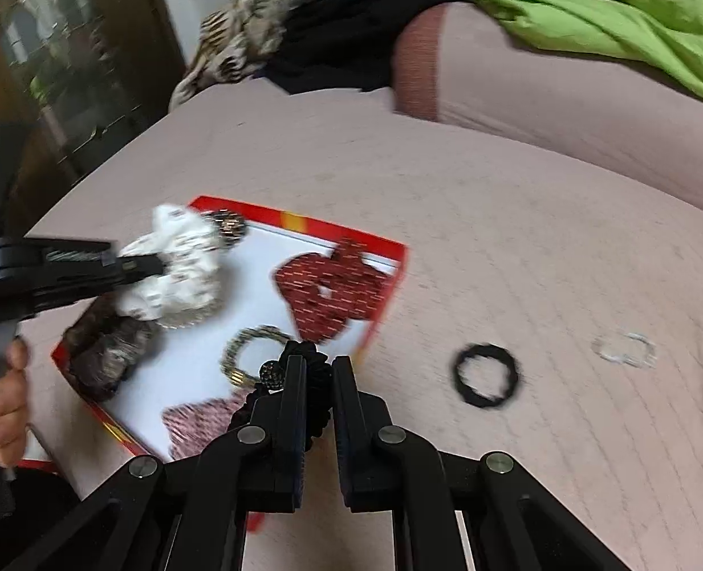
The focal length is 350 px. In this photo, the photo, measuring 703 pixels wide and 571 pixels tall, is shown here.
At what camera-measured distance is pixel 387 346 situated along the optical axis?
11.09 inches

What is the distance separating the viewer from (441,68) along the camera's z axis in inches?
19.65

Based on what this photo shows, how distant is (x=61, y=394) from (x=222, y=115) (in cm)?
59.7

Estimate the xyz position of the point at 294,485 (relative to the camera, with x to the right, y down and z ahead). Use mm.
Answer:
(-11, 42, 64)

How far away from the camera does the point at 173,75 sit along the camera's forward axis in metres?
0.958

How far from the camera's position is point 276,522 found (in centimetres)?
19.2

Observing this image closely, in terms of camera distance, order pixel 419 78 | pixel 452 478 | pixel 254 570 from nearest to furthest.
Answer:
pixel 452 478 → pixel 254 570 → pixel 419 78

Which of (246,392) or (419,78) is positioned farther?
(419,78)

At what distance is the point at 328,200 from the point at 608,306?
1.101ft

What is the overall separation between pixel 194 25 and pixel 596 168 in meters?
1.289

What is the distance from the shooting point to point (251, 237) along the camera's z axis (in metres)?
0.369

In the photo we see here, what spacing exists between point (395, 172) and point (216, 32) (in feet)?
2.057

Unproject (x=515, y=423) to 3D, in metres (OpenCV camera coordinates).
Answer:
(0.125, 0.103, 0.229)

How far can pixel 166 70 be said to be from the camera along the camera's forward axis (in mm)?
930

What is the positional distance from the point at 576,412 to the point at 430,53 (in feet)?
1.853

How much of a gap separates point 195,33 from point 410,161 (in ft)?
3.542

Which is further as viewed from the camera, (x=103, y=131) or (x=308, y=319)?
(x=103, y=131)

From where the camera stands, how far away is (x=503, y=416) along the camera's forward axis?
233 millimetres

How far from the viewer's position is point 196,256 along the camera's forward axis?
0.218 meters

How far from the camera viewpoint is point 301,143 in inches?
20.07

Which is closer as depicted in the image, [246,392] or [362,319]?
[246,392]

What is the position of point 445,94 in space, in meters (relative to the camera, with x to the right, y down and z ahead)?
(0.168, -0.323, 0.524)

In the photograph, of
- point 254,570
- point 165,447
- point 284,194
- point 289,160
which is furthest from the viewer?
point 289,160
